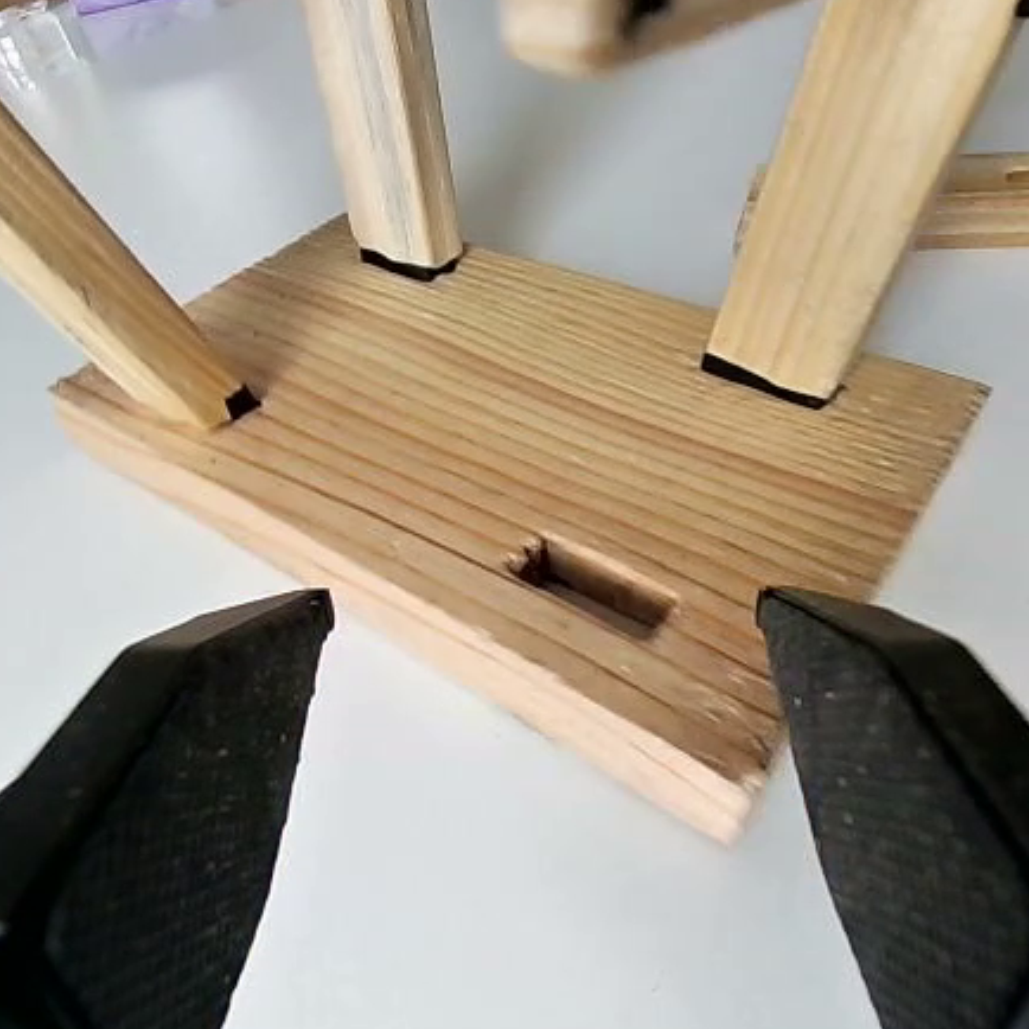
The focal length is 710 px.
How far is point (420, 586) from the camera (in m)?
0.160
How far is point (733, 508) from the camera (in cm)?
16.8
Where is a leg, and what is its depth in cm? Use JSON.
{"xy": [909, 41], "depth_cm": 13.4}
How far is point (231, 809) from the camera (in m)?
0.073
